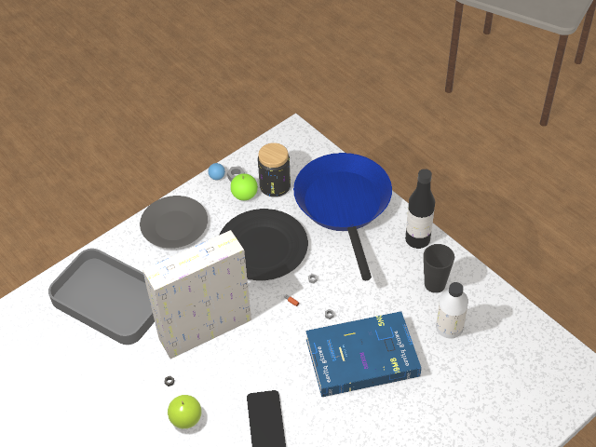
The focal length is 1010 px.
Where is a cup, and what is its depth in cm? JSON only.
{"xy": [437, 266], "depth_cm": 232.1}
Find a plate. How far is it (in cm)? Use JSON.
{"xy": [173, 222], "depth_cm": 246.3}
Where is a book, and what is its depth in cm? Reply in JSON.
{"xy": [362, 354], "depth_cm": 217.8}
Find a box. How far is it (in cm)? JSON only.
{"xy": [198, 293], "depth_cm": 210.5}
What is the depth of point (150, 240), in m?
2.409
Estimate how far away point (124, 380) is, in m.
2.192
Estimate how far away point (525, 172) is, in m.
3.591
